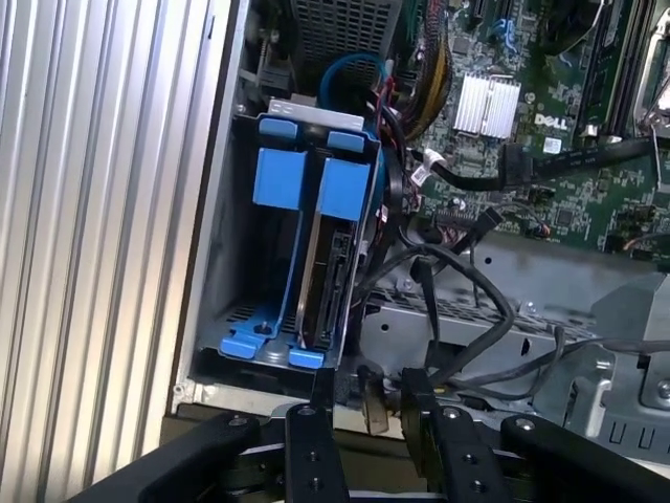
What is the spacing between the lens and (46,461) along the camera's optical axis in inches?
14.02

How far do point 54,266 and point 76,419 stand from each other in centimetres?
13.4

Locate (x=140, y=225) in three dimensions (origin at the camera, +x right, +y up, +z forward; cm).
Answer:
(-16.2, 2.5, 34.3)

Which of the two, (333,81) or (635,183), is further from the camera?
(635,183)

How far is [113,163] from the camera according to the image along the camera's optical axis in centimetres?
33.7

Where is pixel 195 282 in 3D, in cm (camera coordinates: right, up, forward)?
(-6.3, -1.2, 18.4)

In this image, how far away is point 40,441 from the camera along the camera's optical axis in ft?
1.161

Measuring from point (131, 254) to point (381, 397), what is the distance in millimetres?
270

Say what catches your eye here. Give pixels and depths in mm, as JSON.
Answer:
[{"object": "disk", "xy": [333, 275], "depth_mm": 200}]

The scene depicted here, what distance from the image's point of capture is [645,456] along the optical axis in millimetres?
260

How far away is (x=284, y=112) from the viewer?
0.189 m

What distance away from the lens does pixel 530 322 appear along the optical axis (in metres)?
0.308

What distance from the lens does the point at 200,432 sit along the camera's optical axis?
10.1 cm

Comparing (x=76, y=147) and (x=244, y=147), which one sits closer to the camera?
(x=244, y=147)

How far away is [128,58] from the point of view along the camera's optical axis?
33.3cm

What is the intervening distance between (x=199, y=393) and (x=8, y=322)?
0.266 meters

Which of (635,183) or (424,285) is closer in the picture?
(424,285)

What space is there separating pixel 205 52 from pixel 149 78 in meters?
0.050
